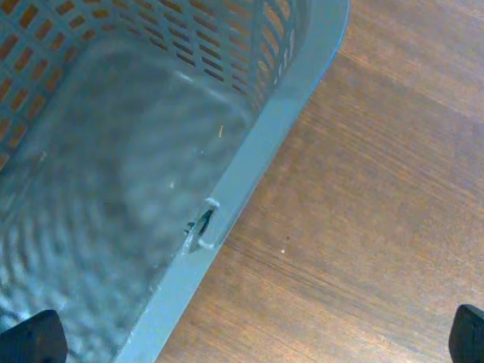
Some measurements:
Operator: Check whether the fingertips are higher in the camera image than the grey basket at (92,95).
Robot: no
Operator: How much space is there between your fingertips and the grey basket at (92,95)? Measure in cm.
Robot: 43.1 cm
